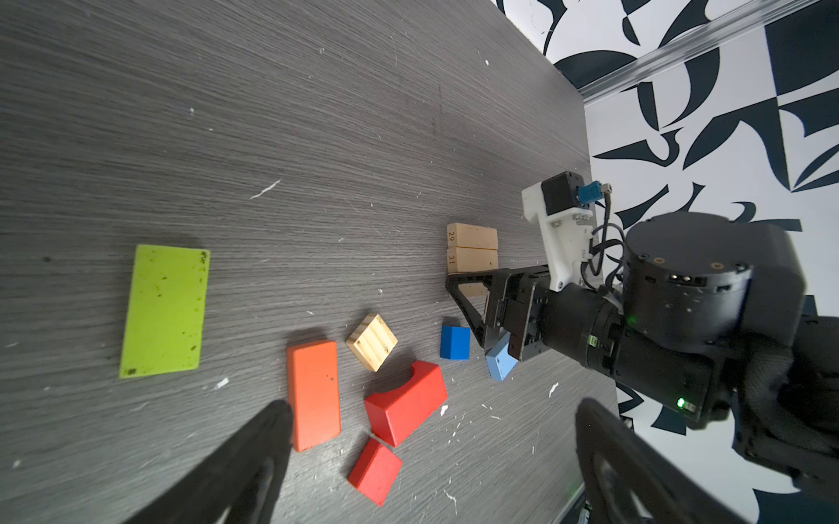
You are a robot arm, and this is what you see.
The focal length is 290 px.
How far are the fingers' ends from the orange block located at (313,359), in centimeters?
12.8 cm
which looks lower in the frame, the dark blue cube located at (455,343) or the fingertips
the fingertips
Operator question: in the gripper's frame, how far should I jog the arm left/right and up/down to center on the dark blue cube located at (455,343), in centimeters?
right 2.9 cm / down 11.9 cm
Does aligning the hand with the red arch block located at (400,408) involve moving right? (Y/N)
N
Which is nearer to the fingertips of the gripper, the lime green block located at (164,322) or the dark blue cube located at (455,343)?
the lime green block
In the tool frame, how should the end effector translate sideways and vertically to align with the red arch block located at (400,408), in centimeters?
left 2.0 cm / down 11.1 cm
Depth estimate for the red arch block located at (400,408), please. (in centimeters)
22.0 cm
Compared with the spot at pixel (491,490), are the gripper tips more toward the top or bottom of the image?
top
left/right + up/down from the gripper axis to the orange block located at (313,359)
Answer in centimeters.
left 7.6 cm / down 6.0 cm
